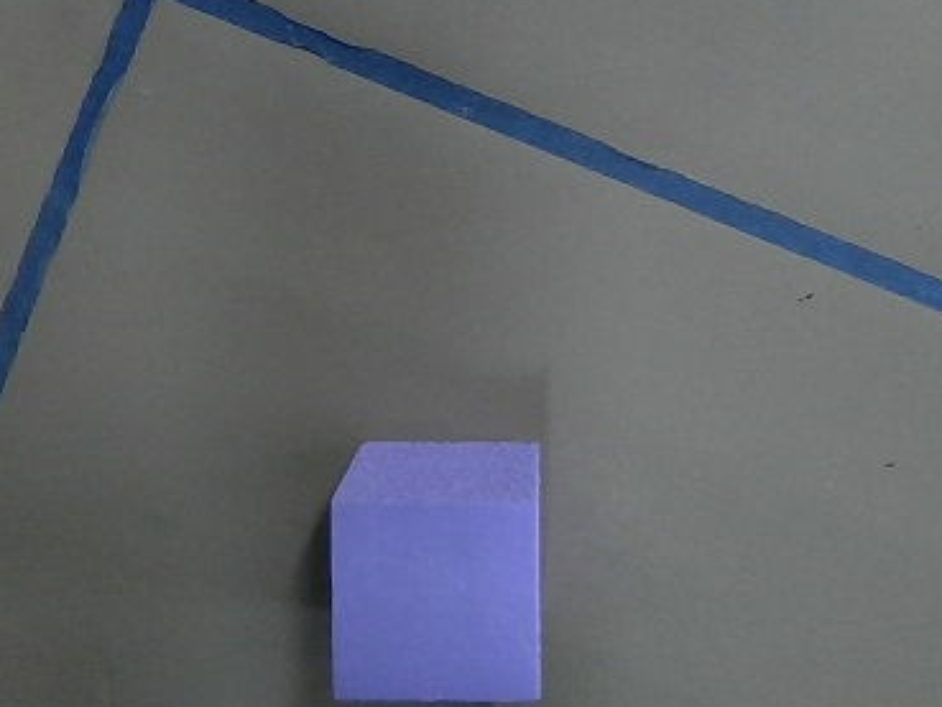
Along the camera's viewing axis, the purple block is 339 mm out.
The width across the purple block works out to 59 mm.
